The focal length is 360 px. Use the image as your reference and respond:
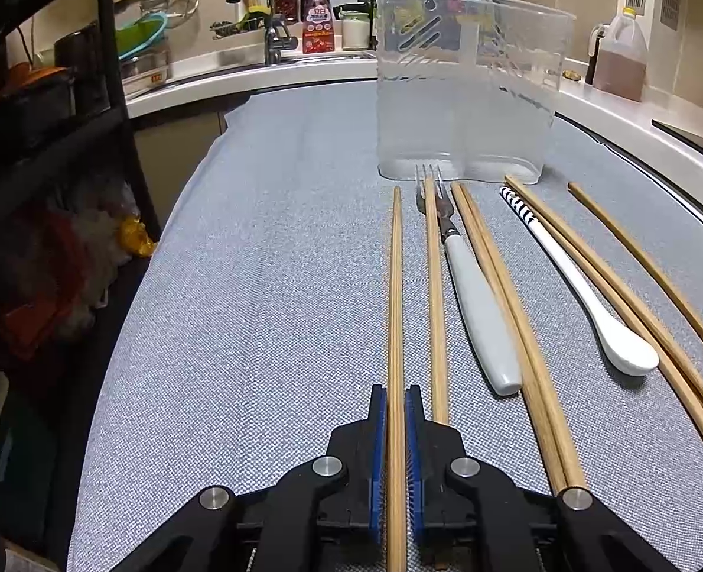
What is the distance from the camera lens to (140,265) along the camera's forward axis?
0.774 m

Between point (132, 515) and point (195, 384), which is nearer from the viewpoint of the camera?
point (132, 515)

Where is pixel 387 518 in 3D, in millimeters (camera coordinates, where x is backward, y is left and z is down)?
(-91, -9, 68)

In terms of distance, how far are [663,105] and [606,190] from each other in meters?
0.822

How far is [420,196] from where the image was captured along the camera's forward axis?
24.9cm

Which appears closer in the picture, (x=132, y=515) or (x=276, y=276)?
(x=132, y=515)

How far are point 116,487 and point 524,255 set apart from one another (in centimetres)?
23.4

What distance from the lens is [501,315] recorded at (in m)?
0.149

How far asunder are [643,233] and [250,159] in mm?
360

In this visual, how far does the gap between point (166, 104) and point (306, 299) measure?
72.1 cm

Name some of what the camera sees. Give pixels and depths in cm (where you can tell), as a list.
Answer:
- grey mat (279, 275): 19.0 cm
- single chopstick (435, 299): 16.6 cm
- wooden chopstick (395, 299): 17.0 cm
- clear plastic utensil holder (465, 91)
- sink (318, 57)
- white-handled fork (474, 299): 15.6 cm

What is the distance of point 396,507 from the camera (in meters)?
0.092

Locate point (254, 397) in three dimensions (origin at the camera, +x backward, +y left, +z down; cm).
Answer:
(-13.2, 3.8, 4.2)

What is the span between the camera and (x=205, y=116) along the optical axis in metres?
0.676

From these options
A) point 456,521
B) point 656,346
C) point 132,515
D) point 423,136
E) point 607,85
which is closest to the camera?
point 456,521

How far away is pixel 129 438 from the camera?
11.7 centimetres

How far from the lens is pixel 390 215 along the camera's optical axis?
0.766 feet

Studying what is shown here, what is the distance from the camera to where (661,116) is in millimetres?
471
